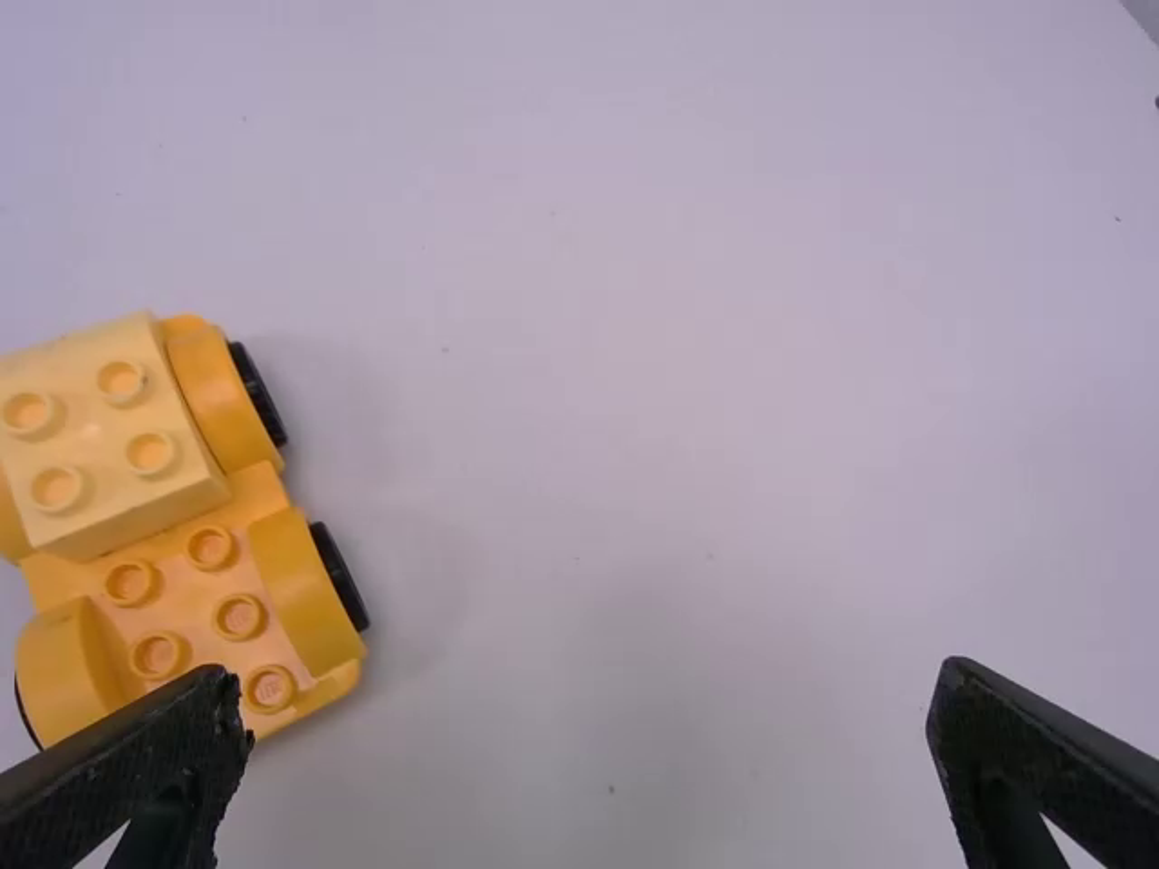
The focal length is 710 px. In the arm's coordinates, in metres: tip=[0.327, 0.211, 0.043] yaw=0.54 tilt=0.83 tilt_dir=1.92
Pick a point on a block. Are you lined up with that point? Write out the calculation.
Block: pixel (105, 460)
Spot straight below the gripper: (517, 706)
Offset right in the picture: about -0.084 m
Offset up in the picture: about 0.043 m
Picture right, in the arm's axes = (cos(yaw), sin(yaw)) = (cos(0.54), sin(0.54)) = (0.858, 0.514)
Picture up, in the arm's axes = (-sin(yaw), cos(yaw)) = (-0.514, 0.858)
Move = offset right * picture right + offset up * picture up = -0.084 * (0.858, 0.514) + 0.043 * (-0.514, 0.858) = (-0.094, -0.006) m
Goal = tip + move = (0.327, 0.211) + (-0.094, -0.006) = (0.233, 0.205) m
Length of the move = sqrt((-0.094)^2 + (-0.006)^2) = 0.094 m
Lined up (within 0.02 m)? 0.094 >= 0.02, so no
